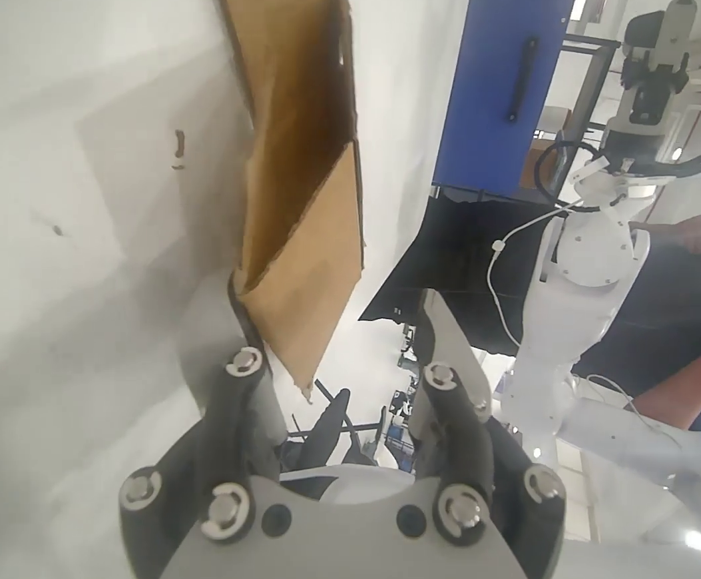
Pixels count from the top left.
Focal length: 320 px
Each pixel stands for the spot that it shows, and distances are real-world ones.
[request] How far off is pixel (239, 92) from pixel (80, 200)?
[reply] 6.8 cm
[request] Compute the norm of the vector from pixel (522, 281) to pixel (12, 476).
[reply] 76.9 cm
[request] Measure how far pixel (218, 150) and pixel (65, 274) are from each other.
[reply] 6.4 cm
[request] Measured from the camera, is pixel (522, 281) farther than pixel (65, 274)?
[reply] yes
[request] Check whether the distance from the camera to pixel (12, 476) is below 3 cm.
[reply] no
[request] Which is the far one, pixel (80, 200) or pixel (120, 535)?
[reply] pixel (120, 535)
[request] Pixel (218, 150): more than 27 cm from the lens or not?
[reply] no
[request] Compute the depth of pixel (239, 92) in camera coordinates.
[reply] 11.5 cm
